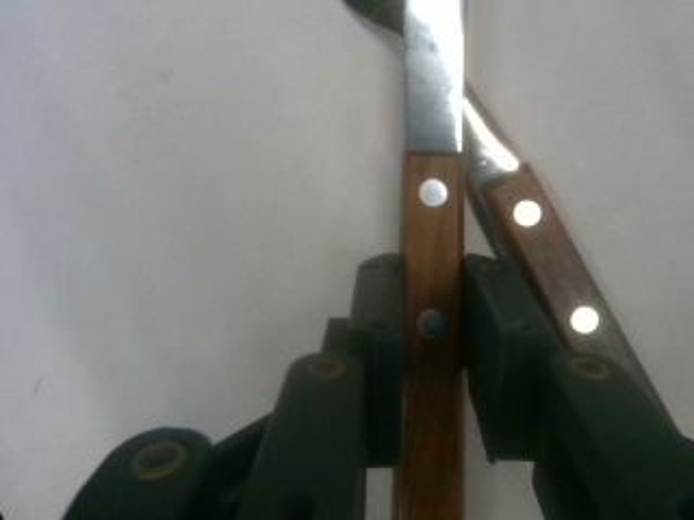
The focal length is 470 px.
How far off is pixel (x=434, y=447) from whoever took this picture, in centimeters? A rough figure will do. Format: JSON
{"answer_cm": 9}

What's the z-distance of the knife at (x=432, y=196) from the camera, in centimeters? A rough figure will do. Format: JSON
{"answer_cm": 9}

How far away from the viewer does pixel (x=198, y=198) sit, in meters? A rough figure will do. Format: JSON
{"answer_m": 0.12}

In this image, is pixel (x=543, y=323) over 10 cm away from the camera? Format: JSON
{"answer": false}

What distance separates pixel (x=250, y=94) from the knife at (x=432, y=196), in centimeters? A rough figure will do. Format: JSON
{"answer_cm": 6}

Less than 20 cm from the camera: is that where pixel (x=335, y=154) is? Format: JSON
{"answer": true}

